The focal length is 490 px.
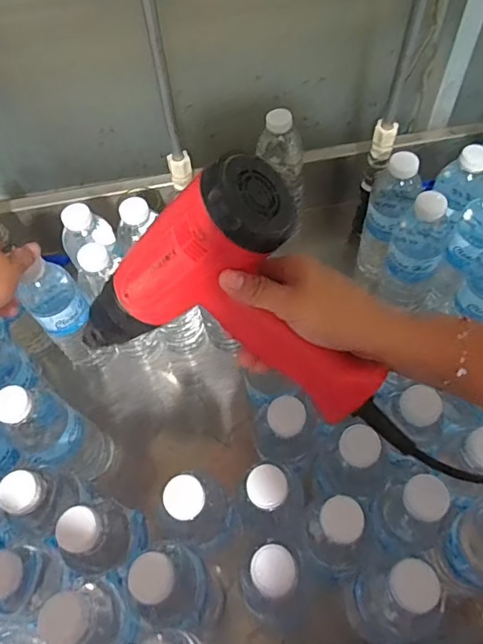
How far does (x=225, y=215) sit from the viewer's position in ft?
0.965

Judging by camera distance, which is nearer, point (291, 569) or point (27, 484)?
point (291, 569)

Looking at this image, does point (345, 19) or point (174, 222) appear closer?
point (174, 222)

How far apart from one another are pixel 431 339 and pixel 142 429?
0.472 meters

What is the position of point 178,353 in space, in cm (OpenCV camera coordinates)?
(-8.8, 4.2, 68.4)

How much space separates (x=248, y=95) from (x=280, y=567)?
597mm

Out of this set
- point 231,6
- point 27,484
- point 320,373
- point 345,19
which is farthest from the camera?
point 231,6

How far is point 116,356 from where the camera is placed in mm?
678

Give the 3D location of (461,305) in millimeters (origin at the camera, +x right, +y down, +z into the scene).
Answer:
(242, -19, 540)

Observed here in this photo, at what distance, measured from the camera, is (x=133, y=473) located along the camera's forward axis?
66.7 centimetres

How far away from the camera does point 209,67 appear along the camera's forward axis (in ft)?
2.134

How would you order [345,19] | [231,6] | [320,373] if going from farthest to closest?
[231,6] → [345,19] → [320,373]

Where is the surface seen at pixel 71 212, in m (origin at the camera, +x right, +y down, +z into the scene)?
(-0.184, -0.119, 0.521)

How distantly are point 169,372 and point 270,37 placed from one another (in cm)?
47.3

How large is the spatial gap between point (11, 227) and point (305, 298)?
53.0 cm

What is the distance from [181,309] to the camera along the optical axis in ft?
1.247

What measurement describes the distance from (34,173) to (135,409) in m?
0.400

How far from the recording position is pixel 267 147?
604 mm

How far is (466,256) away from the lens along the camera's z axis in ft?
1.822

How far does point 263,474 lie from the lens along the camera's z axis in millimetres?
383

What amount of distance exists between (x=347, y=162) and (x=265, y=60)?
190 millimetres

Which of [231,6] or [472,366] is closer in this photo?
[472,366]

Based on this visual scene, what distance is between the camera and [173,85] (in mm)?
657
